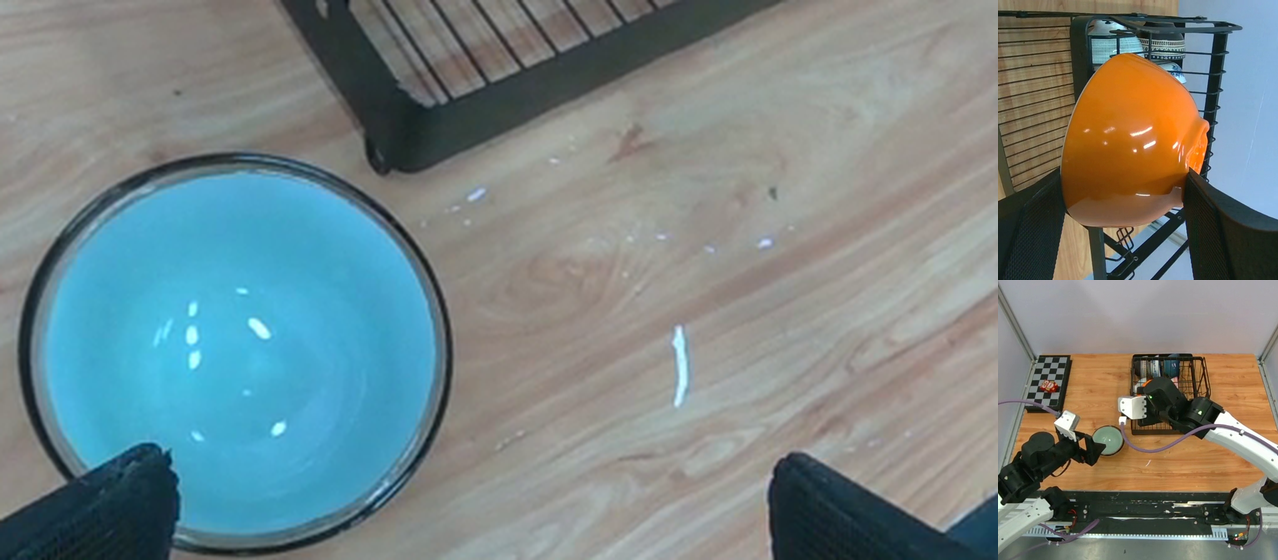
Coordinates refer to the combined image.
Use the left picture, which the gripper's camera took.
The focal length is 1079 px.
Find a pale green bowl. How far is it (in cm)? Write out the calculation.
Position in the image: (232, 347)
Endpoints: (59, 237), (420, 462)
Span in pixels = √((420 − 59)² + (462 − 237)²) = 425 px
Physical span ≈ 12.7 cm
Depth = focal length × physical span ÷ span in pixels = 1079 × 12.7 ÷ 425 = 32.2 cm
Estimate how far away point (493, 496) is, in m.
0.396
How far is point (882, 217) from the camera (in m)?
0.476
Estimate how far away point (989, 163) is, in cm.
50.0
